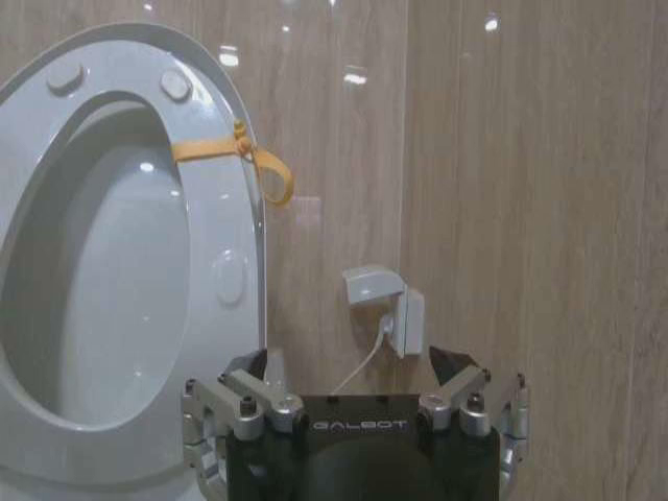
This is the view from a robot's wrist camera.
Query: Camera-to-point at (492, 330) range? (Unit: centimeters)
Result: 50.8
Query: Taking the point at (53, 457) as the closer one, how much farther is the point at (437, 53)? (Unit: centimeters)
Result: 37.1
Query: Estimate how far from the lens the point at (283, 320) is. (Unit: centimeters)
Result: 75.0
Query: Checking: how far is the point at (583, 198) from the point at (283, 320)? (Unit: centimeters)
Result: 57.2
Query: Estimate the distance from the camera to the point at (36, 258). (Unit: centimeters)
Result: 39.2
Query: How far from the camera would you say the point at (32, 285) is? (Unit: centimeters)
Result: 38.8
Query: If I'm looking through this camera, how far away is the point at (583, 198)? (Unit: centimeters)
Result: 35.3
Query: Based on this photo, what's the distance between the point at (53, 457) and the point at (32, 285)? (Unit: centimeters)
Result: 14.9
